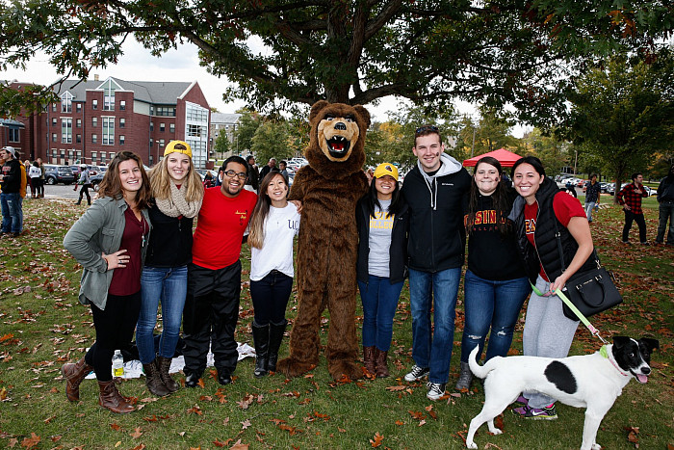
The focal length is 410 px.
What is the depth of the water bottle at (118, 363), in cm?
419.1
